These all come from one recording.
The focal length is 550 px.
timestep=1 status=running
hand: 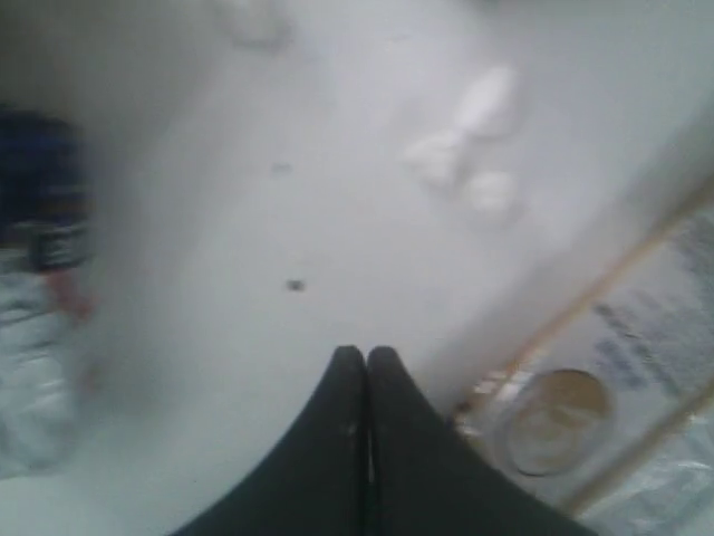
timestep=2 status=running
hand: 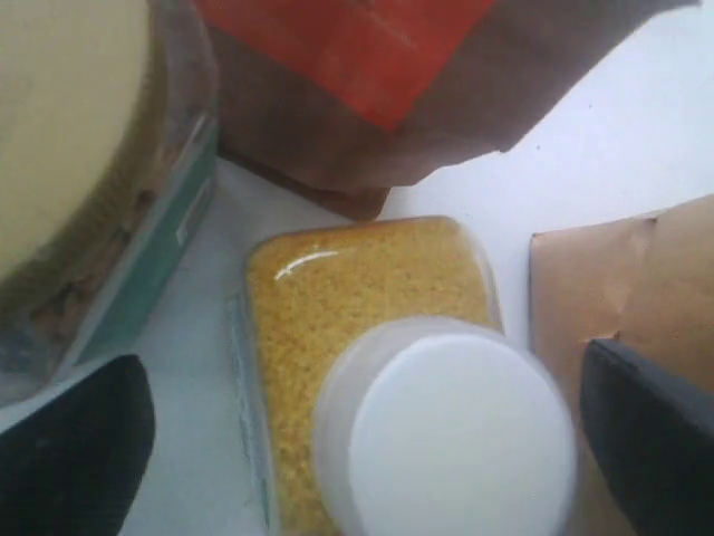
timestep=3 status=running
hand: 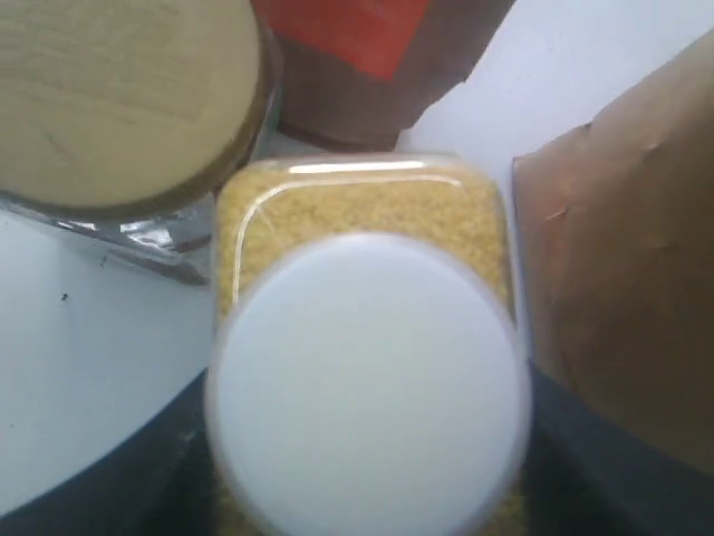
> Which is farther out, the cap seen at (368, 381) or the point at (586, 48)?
The point at (586, 48)
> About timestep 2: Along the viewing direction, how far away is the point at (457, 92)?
5.4 in
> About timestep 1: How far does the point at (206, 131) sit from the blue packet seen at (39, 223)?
2.6 in
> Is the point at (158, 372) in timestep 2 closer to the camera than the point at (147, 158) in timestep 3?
No
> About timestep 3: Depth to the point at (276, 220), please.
3.5 in
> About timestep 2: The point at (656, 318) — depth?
7.1 in
